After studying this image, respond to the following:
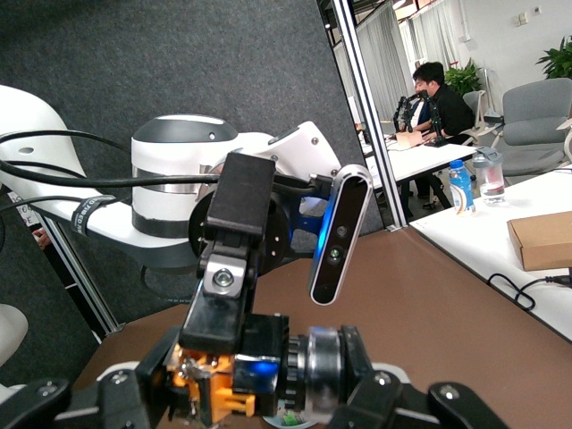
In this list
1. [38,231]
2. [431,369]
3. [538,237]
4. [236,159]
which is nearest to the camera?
[236,159]

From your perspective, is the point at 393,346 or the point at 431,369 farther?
the point at 393,346

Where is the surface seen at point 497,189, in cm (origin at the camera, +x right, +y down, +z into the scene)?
(75.4, -9.8, 123.6)

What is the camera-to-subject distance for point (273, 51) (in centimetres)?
121.7

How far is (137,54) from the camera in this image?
1150 millimetres

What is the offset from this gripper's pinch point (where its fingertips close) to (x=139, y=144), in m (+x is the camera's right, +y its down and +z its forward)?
(-0.123, -0.125, 0.148)

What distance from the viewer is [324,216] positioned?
233mm

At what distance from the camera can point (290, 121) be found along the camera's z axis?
1276 mm

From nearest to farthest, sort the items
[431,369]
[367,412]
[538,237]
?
[367,412] < [431,369] < [538,237]

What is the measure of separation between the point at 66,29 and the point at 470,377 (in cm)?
145.8

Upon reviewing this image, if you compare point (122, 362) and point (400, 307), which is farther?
point (122, 362)

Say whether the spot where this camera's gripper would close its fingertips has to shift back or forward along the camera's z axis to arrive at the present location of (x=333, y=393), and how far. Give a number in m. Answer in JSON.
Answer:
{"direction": "back", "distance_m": 0.043}

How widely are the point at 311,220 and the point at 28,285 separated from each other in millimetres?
1219

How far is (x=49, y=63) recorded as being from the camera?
1122 millimetres

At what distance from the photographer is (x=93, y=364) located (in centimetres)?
113.3

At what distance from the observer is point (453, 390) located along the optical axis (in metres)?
0.102

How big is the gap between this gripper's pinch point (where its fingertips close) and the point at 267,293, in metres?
1.045

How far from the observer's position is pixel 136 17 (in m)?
1.122

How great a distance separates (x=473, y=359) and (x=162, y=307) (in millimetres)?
1104

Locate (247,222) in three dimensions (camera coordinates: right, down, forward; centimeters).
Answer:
(-1.7, 0.2, 14.2)

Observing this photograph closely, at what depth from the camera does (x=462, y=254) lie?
1009mm

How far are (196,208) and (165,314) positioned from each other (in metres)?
1.171

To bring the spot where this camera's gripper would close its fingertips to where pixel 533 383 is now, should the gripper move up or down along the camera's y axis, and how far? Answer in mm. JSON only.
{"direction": "down", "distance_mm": 222}

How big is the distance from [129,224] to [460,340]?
2.235 ft

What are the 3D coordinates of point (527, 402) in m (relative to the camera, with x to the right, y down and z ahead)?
(0.384, 0.299, 0.550)

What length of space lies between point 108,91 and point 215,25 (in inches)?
16.86

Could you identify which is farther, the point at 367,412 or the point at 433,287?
the point at 433,287
